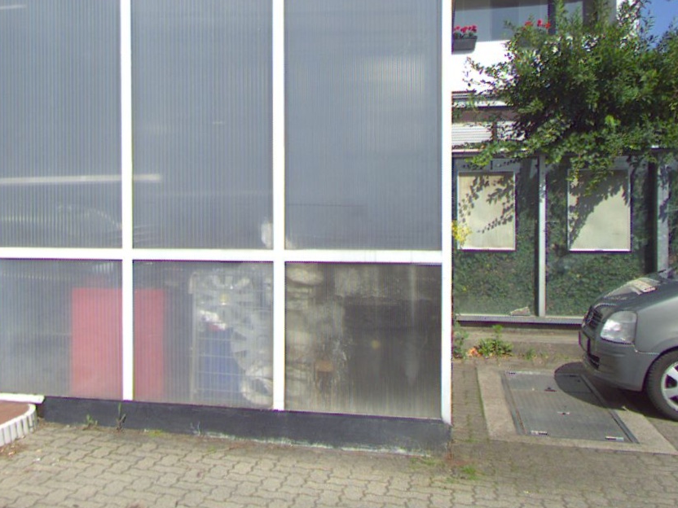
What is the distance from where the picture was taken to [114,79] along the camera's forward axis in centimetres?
527

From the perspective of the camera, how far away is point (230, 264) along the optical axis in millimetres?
5271

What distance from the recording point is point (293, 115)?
516 cm

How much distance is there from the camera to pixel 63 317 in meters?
5.42

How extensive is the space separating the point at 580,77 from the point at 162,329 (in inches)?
205

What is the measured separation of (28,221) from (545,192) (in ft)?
19.9

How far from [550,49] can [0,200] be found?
6.11 m

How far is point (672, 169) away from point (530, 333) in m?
2.19

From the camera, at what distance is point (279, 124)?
203 inches

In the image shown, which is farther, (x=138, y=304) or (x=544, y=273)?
(x=544, y=273)

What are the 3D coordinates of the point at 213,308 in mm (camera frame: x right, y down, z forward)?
(-833, 347, 5325)

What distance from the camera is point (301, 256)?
519cm

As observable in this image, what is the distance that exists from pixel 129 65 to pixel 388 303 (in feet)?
7.47

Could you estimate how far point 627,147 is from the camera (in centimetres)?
888

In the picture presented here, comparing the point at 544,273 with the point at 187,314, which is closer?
the point at 187,314

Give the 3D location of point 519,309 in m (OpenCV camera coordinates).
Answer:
(1.94, 0.58, 9.44)

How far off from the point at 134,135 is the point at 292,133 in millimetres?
1086

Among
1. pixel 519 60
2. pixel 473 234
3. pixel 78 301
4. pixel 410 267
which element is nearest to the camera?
pixel 410 267

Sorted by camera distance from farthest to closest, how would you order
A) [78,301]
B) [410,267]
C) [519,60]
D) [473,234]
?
[473,234] > [519,60] > [78,301] > [410,267]

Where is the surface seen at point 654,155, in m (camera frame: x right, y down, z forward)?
(3.20, -1.00, 9.02)

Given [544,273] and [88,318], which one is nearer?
[88,318]

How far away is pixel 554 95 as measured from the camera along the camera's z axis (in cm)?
921

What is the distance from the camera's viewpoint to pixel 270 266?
5.29 metres
